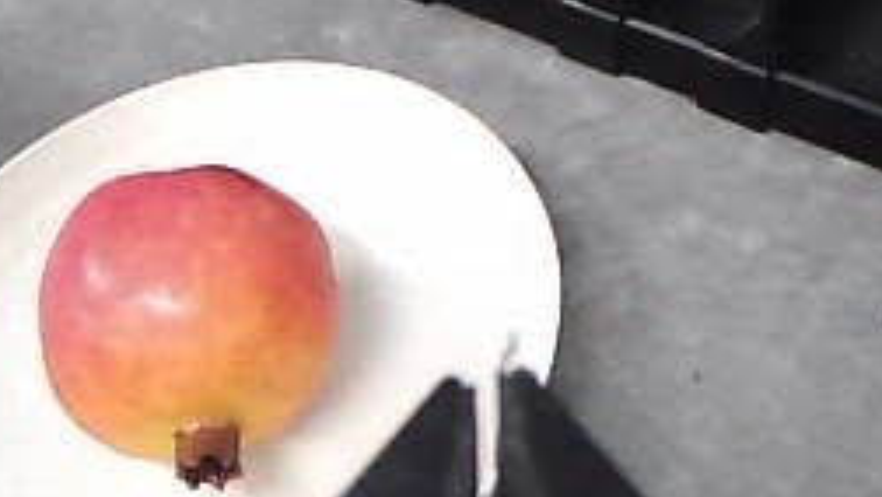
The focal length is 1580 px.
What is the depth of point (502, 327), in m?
0.439
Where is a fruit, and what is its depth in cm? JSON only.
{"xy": [190, 278], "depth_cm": 39.0}
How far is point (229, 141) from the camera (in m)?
0.504
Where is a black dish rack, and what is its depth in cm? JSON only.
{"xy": [876, 1], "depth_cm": 49.9}
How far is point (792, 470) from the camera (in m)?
0.401
